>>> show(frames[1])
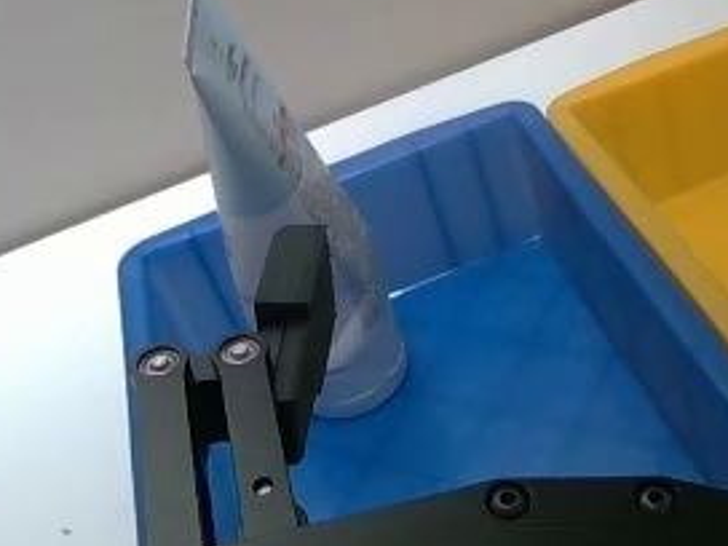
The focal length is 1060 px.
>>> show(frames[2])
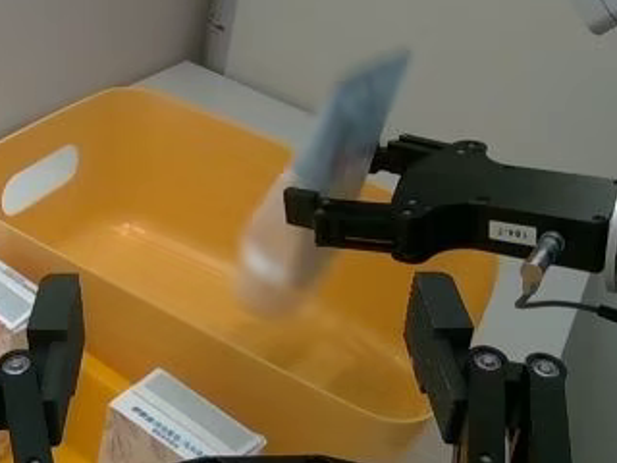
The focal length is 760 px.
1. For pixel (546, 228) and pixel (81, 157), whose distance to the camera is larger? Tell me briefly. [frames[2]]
That's pixel (81, 157).
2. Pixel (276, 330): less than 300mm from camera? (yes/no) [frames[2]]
No
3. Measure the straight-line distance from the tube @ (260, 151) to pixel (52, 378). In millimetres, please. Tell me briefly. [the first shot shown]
Approximately 220mm.
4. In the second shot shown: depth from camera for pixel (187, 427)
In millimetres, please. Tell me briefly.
Approximately 329mm.
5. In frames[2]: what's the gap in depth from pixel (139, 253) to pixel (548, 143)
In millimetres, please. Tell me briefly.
Pixel (548, 143) is 182mm farther back.
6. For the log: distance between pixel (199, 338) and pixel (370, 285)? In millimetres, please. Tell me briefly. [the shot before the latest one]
96mm
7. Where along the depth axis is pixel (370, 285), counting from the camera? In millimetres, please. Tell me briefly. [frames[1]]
403mm, roughly.
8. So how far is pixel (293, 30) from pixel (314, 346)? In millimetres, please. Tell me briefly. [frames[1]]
Best guess: 442mm.
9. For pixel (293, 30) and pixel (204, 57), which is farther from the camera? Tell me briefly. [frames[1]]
Pixel (293, 30).
